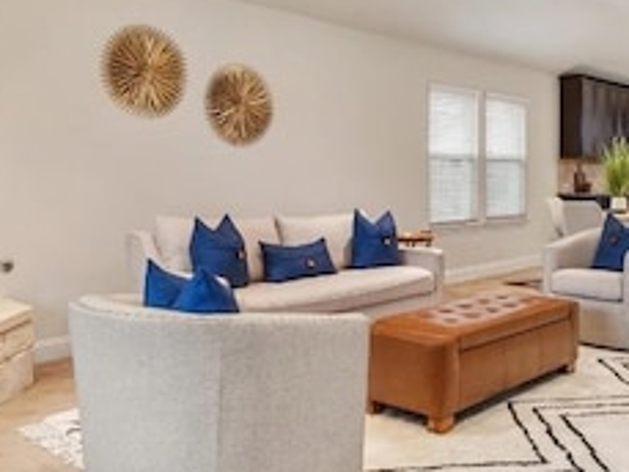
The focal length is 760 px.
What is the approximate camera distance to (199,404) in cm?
223

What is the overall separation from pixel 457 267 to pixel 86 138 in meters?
4.28

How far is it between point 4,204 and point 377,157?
343 centimetres

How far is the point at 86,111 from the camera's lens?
514 centimetres

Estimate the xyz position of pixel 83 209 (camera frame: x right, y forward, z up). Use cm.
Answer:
(-145, 519, 19)

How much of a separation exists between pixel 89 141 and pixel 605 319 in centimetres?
352

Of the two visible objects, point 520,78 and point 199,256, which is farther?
point 520,78

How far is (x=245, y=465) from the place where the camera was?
7.60ft

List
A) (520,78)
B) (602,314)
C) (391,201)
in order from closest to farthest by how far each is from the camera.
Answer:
1. (602,314)
2. (391,201)
3. (520,78)

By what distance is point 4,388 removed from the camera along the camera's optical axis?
163 inches

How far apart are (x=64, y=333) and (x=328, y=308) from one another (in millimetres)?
1686

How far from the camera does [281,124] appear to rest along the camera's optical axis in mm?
6332

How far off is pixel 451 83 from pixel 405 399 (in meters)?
5.12

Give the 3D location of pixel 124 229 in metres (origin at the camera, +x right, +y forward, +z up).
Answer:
(-1.24, 5.42, 0.07)

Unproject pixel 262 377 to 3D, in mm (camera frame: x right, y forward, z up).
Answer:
(-133, 2301, -403)

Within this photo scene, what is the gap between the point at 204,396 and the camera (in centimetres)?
223

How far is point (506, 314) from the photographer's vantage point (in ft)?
12.3

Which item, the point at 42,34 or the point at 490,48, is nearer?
the point at 42,34

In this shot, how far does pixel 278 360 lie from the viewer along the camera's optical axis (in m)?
2.33

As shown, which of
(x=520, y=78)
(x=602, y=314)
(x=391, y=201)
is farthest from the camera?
(x=520, y=78)

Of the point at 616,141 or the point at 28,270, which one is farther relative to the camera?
the point at 616,141

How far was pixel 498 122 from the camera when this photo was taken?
860 centimetres

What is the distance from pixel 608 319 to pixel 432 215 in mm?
3378
